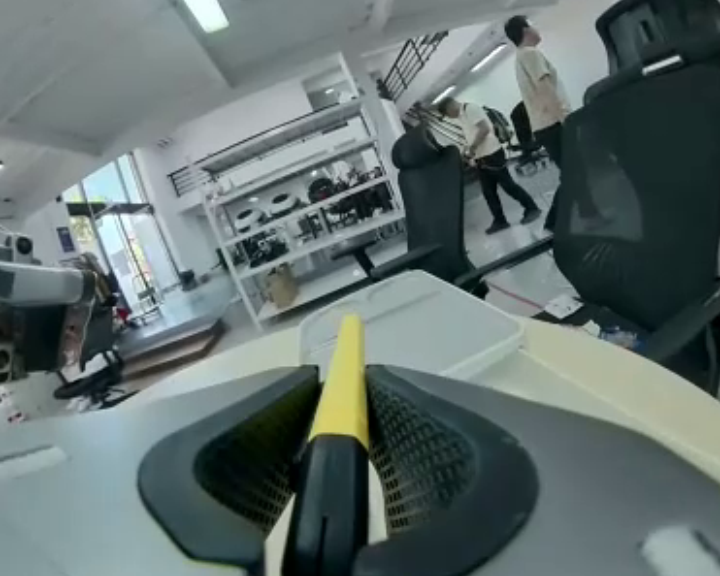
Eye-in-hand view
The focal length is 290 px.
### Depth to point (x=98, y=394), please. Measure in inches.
77.9 inches from the camera.

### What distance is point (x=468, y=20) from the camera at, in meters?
About 2.722 meters from the camera.

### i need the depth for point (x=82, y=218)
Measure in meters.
It's 3.919 meters away.

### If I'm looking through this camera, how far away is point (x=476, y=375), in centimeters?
Maybe 22.1 centimeters.

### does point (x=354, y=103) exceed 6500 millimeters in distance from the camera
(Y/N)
N

